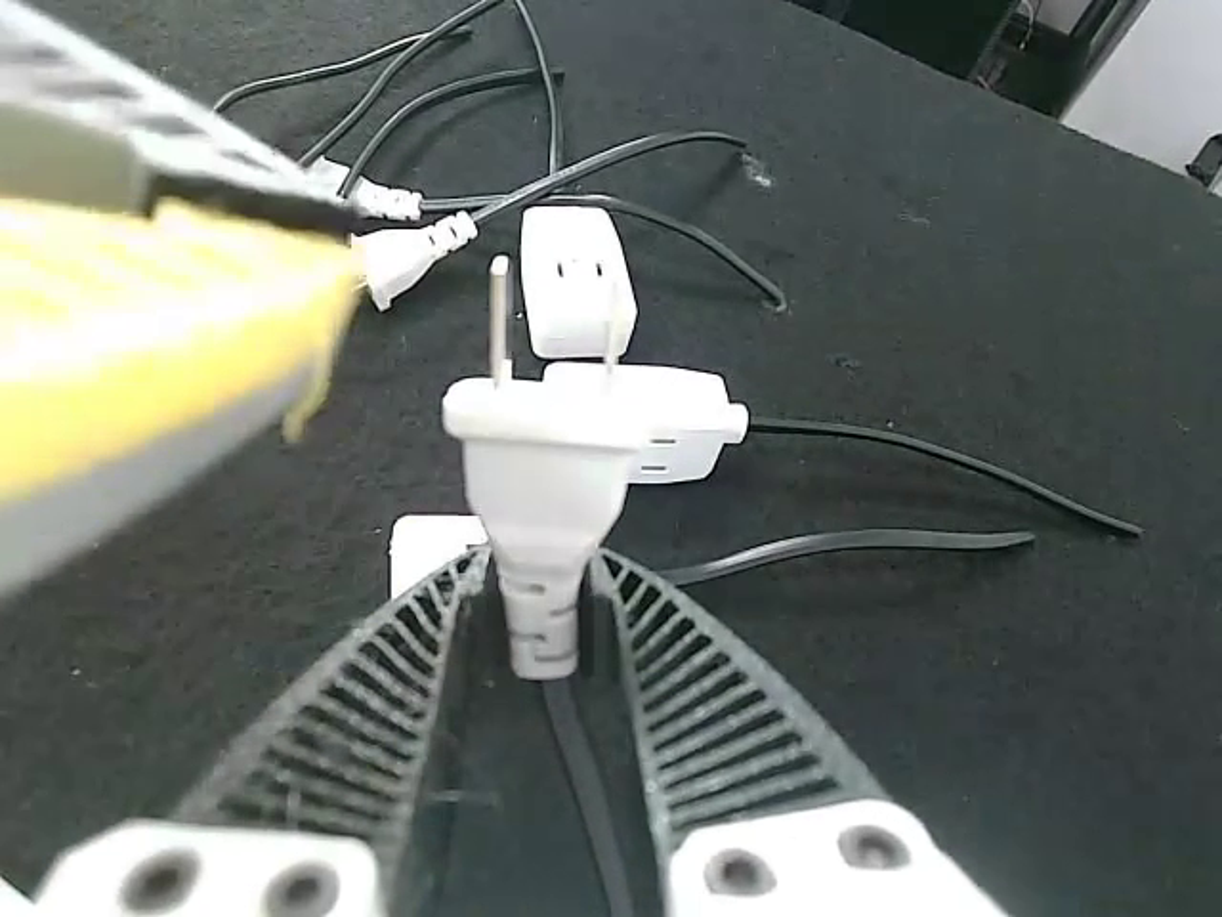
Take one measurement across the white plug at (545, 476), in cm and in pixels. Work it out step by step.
Real size ≈ 2.1 cm
Edges: (465, 452), (624, 501)
Apparent size = √((624 - 465)² + (501 - 452)²) = 166 px
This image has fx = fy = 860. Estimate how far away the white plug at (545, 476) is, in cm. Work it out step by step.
Depth = focal length · real size / apparent size = 860 · 2.1 / 166 = 10.9 cm
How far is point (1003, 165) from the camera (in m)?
0.349
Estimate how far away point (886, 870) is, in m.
0.075
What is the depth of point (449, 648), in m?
0.103
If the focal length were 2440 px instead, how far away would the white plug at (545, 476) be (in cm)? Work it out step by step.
Depth = focal length · real size / apparent size = 2440 · 2.1 / 166 = 30.9 cm
